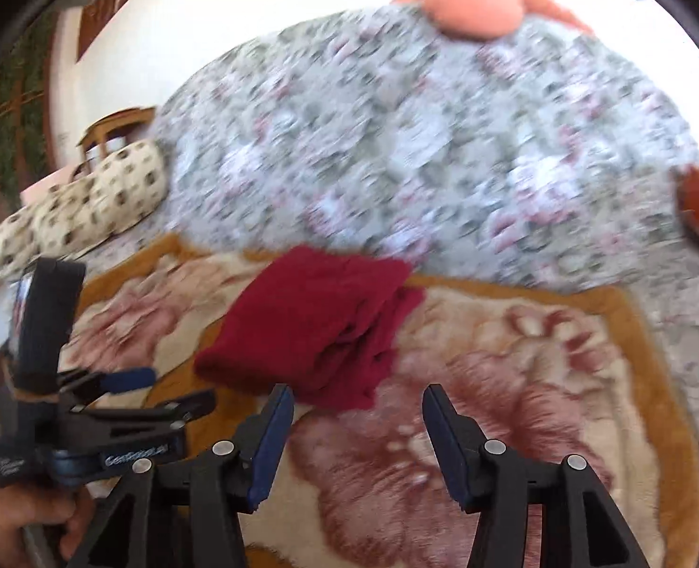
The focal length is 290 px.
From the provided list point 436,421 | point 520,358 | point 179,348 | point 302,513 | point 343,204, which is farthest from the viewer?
point 343,204

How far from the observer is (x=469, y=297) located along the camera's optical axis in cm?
39.4

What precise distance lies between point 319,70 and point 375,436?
625 millimetres

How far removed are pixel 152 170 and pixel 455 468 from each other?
0.821 m

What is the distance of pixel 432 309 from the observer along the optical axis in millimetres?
365

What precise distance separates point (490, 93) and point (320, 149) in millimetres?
334

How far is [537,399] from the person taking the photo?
0.215m

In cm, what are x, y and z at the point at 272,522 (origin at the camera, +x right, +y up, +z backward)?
(-5.8, -17.0, -15.2)

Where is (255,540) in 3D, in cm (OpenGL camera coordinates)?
(-6.9, -18.0, -13.9)

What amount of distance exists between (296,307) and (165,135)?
0.779m

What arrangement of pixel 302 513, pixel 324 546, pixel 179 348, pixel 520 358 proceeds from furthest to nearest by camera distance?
pixel 179 348 → pixel 520 358 → pixel 302 513 → pixel 324 546

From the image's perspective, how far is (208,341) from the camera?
34.2 cm

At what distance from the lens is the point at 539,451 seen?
0.556ft

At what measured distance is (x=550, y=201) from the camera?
0.372 metres

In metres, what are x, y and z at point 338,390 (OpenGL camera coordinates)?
(-0.010, -0.093, -0.243)

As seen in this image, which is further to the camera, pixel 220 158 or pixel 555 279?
pixel 220 158

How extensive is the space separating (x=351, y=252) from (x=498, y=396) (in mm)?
354

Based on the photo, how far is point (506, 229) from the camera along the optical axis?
0.406 m

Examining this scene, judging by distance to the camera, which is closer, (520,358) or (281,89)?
(520,358)

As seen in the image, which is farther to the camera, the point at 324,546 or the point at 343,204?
the point at 343,204

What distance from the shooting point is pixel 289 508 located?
163 mm

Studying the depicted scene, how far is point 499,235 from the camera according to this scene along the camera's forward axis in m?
0.411

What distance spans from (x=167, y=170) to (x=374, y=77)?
0.602 meters
